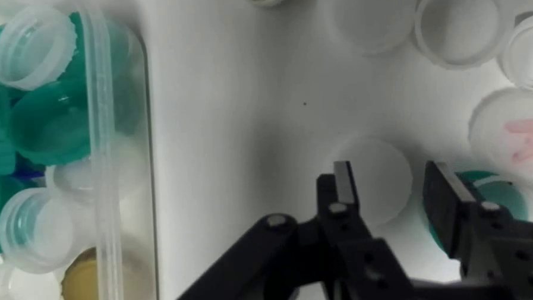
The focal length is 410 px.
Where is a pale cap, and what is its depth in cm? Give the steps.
Location: (384, 184)
Opposite edges: (365, 138), (396, 216)
Apparent span = √((396 - 365)² + (216 - 138)²) = 84 px
Physical span ≈ 3.7 cm
Depth = focal length · physical span / apparent span = 410 · 3.7 / 84 = 18.1 cm
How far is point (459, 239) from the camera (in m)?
0.127
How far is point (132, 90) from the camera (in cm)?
19.5
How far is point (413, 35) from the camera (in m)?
0.185
